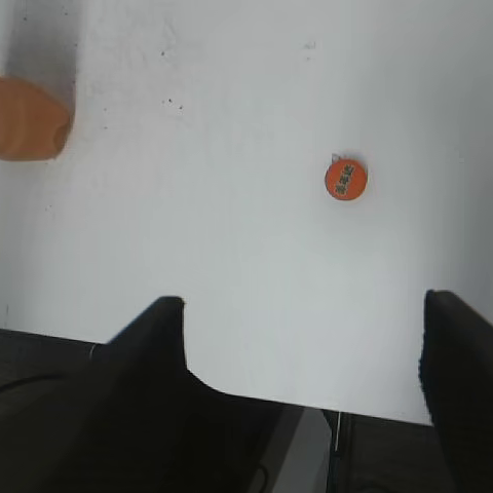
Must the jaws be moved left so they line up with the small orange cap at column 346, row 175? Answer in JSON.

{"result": false}

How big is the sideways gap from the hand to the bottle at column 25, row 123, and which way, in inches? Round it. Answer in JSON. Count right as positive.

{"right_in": -7}

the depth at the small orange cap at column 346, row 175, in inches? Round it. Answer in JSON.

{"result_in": 14}

